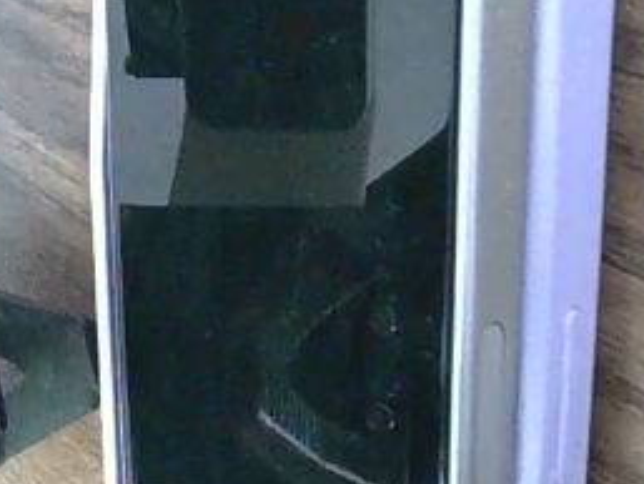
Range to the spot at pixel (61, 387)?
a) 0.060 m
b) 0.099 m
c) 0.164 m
c
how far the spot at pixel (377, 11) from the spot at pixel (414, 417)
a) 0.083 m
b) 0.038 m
b
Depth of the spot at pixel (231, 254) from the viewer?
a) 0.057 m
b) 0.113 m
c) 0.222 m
b
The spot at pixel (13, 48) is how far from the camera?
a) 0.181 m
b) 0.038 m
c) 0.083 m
a
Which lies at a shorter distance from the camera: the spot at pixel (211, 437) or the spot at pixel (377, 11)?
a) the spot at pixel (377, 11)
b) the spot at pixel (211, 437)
a
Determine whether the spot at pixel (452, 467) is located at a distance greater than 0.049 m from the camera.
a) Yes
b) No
a
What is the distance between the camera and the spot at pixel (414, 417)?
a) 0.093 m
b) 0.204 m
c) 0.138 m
a
